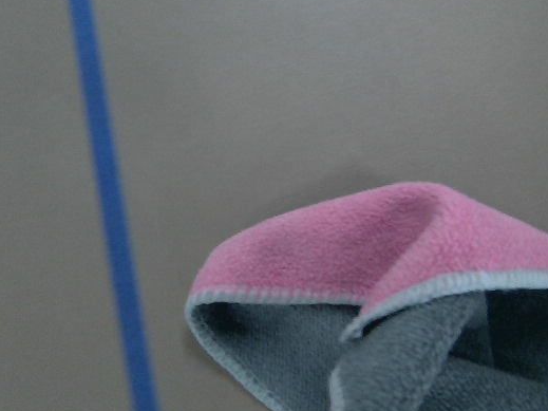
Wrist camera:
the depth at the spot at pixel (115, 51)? About 8.3 in.
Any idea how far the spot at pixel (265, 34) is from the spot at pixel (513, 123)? About 4.5 in.
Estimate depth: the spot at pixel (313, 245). About 6.8 in.
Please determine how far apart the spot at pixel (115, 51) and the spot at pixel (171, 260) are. About 3.7 in.
